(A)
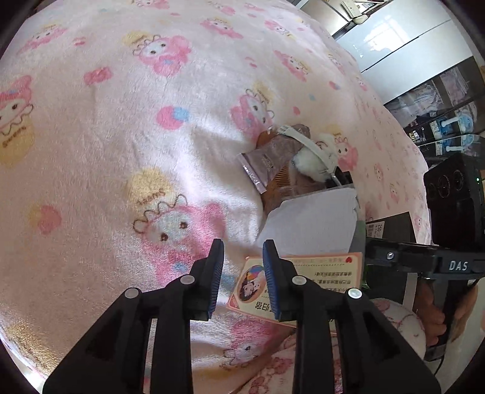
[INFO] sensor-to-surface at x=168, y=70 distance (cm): 14
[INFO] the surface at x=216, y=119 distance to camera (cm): 16
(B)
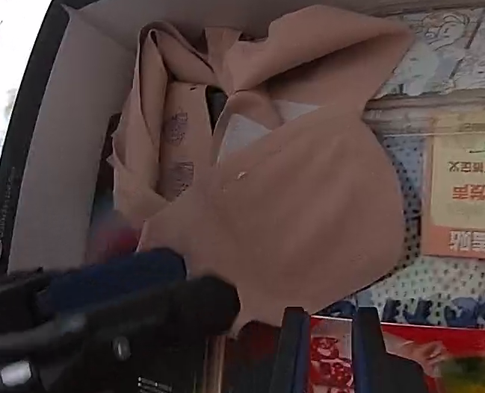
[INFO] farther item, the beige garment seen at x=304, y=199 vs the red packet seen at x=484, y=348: beige garment
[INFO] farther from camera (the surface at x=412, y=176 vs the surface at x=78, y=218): surface at x=78, y=218
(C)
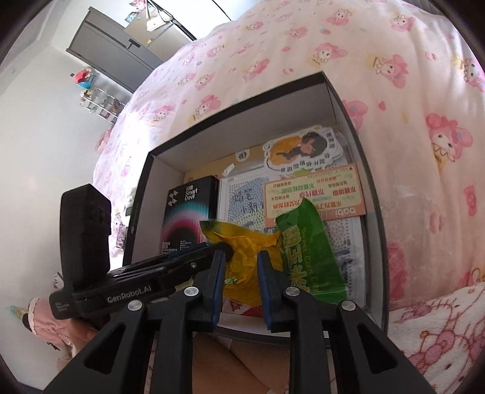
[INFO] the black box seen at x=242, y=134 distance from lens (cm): 24
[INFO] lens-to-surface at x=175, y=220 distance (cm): 27
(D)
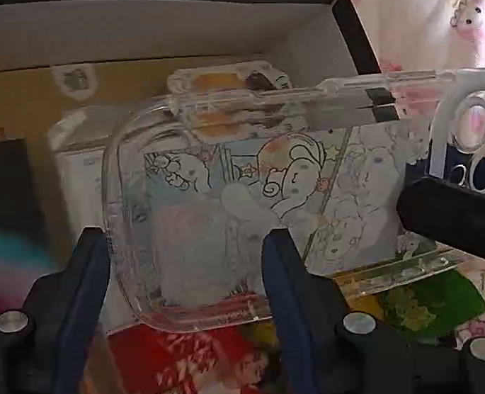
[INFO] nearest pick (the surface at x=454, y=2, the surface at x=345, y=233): surface at x=345, y=233
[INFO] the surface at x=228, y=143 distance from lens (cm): 13
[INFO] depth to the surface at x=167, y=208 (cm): 13
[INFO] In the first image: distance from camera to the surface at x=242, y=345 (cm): 13
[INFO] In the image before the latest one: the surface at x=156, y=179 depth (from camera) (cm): 29
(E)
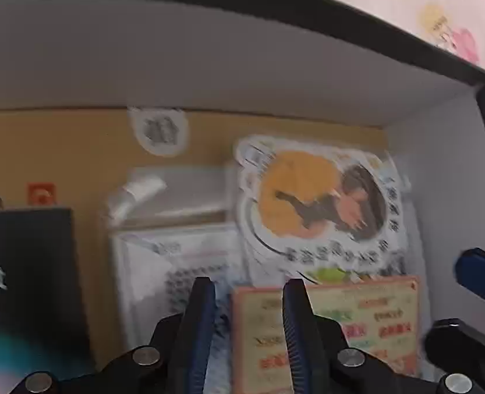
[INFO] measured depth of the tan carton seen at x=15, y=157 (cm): 12
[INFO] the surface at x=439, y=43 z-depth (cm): 29
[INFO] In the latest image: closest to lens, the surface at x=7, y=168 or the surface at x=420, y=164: surface at x=7, y=168
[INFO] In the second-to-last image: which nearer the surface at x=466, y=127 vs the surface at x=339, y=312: surface at x=339, y=312
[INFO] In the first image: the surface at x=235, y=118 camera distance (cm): 17
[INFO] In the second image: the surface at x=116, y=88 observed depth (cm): 26
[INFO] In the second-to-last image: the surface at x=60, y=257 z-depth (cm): 17
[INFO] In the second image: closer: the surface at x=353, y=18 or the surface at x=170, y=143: surface at x=353, y=18
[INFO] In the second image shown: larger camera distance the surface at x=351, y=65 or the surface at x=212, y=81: surface at x=212, y=81
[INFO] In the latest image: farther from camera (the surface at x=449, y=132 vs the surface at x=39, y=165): surface at x=449, y=132
